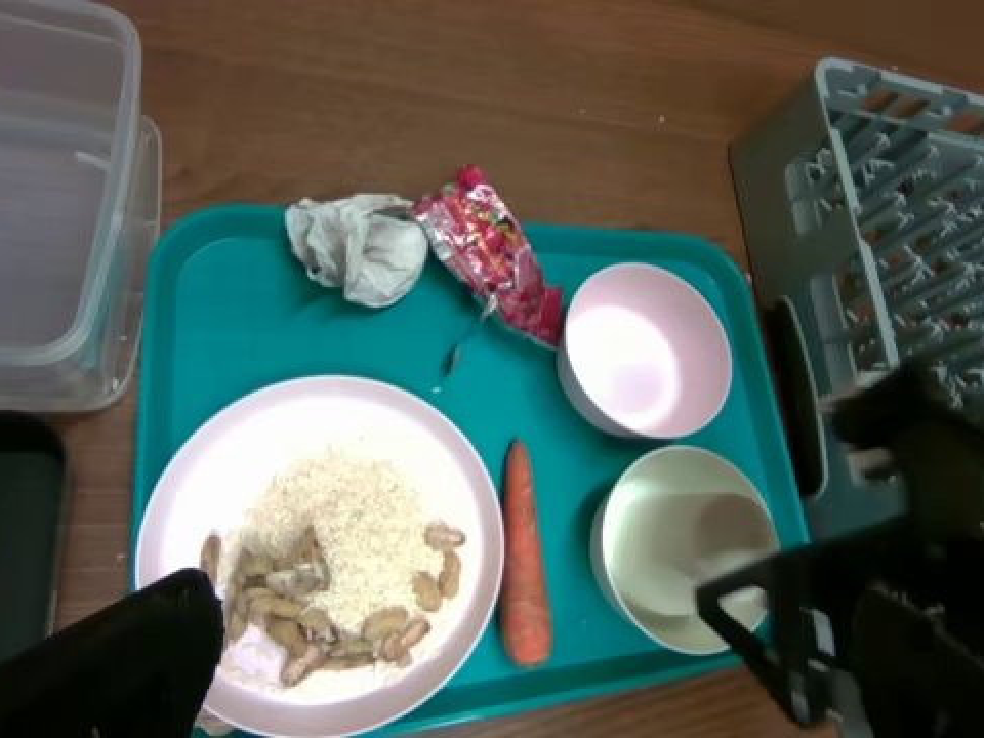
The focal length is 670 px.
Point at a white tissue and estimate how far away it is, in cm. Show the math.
Position in the image: (357, 247)
Edges: (292, 251), (427, 251)
Size in the image = 427 - 292 = 135 px
Physical size ≈ 8.0 cm
Depth = focal length × physical size / size in the image = 670 × 8.0 / 135 = 39.7 cm
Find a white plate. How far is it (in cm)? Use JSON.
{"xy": [343, 411], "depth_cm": 38.4}
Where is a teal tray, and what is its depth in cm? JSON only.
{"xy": [247, 329], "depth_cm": 39.3}
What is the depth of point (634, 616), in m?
0.378
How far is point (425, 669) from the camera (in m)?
0.358
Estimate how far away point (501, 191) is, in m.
0.492
